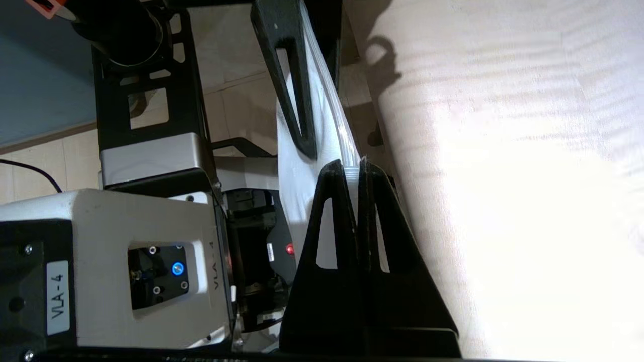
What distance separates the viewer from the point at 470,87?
0.244m

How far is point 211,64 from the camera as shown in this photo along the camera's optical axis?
129.9 cm

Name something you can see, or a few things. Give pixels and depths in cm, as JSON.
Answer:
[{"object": "printed bag", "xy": [322, 125], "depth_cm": 14.9}]

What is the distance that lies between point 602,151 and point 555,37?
0.090 m

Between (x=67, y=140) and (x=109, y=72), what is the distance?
3.448ft

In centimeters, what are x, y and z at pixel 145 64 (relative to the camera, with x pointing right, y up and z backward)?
(-27.6, 17.7, -49.0)

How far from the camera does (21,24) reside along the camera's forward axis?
757mm

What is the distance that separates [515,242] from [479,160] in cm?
6.1

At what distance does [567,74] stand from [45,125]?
1569 mm

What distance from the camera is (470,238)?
0.220 meters

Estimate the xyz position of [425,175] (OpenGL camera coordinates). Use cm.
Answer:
(7.3, 0.4, -23.8)

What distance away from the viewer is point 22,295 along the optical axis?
0.625 ft

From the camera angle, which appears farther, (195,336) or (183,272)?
(183,272)

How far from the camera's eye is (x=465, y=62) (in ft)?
0.814

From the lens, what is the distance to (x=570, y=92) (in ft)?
0.755

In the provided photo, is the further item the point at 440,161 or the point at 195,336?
the point at 195,336

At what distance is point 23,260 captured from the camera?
0.194m

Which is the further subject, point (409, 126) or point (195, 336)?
point (195, 336)
